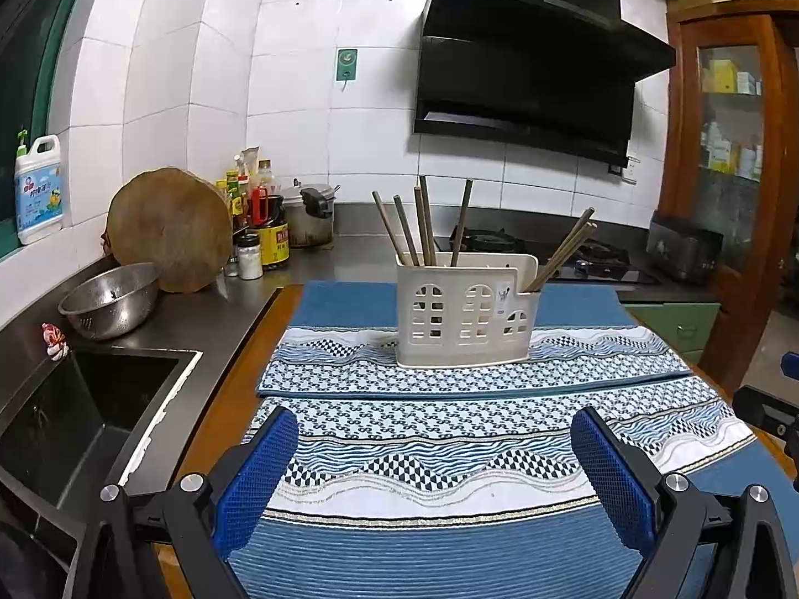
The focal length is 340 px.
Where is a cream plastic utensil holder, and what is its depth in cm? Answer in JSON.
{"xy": [468, 314], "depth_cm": 42.8}
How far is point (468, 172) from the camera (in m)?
1.20
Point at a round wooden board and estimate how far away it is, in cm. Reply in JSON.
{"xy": [168, 216], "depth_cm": 57.5}
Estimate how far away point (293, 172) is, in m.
1.09
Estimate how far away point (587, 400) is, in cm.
40.6
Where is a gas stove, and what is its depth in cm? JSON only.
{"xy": [597, 261], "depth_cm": 107.8}
